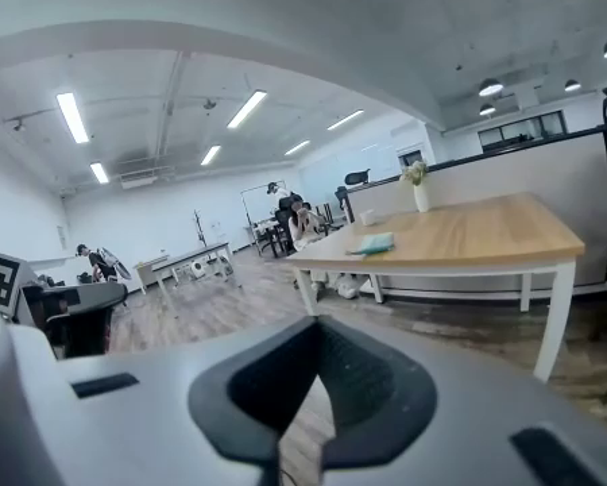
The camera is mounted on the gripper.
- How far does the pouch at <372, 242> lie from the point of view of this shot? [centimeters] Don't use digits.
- Seventy-seven centimetres.
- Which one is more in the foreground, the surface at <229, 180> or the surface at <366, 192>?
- The surface at <366, 192>.
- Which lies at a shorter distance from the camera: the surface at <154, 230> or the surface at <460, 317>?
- The surface at <460, 317>.
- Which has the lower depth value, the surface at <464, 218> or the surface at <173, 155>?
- The surface at <464, 218>.
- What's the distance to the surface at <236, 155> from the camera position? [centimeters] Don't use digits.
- Five hundred sixty-four centimetres.
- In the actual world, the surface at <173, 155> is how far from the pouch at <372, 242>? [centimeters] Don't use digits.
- Five hundred ninety-one centimetres.
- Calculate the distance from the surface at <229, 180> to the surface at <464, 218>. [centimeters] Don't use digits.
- Six hundred fifteen centimetres.
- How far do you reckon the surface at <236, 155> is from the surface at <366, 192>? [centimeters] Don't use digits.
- Five hundred thirty-five centimetres.
